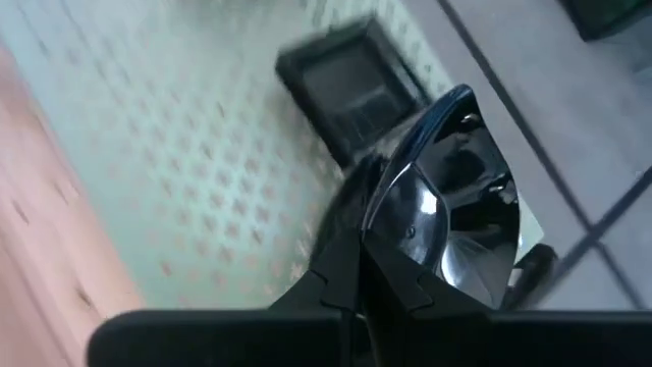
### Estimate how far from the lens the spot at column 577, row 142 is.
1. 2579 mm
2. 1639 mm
2

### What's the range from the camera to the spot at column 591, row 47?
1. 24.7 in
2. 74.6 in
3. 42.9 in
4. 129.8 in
2

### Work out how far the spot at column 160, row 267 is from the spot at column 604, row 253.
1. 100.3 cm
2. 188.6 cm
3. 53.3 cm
2

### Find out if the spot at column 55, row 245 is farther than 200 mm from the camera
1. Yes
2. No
1

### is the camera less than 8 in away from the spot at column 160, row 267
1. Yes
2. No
2

